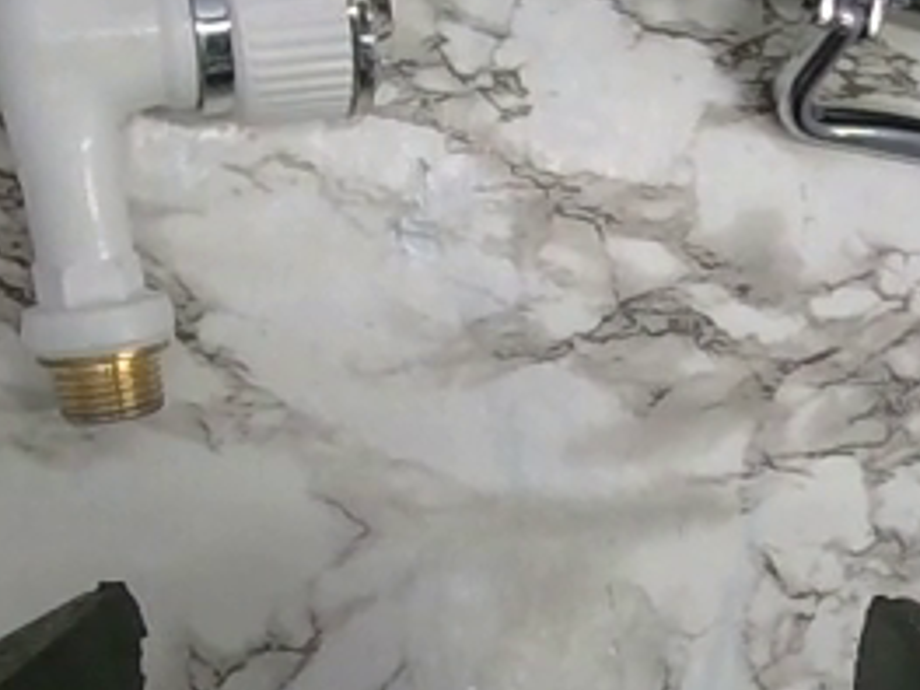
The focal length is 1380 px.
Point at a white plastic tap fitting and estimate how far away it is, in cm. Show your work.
Location: (260, 22)
Opposite edges: (5, 124), (386, 16)
Size in pixels = sqrt((386 - 5)^2 + (124 - 16)^2) = 396 px
Real size: about 7.2 cm
Depth = focal length * real size / size in pixels = 1380 * 7.2 / 396 = 25.1 cm
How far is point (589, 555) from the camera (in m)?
0.350
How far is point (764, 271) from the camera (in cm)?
36.0
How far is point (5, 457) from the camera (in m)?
0.275
